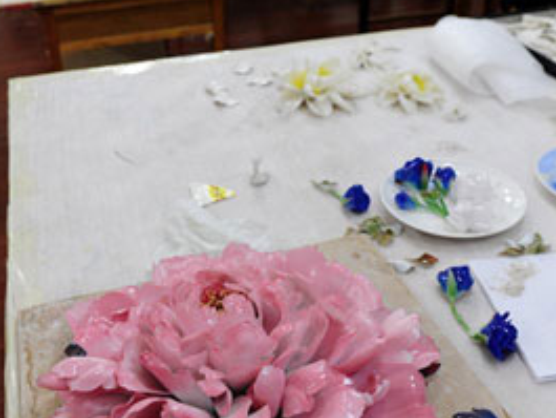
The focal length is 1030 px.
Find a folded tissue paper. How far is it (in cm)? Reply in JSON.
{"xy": [489, 61], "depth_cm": 148.0}
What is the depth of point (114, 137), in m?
1.388
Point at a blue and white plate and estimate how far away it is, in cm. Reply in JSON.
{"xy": [466, 204], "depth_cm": 125.0}
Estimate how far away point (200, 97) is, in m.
1.476
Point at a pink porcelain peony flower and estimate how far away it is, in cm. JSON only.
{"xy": [238, 393], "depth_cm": 100.9}
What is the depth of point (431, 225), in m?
1.249
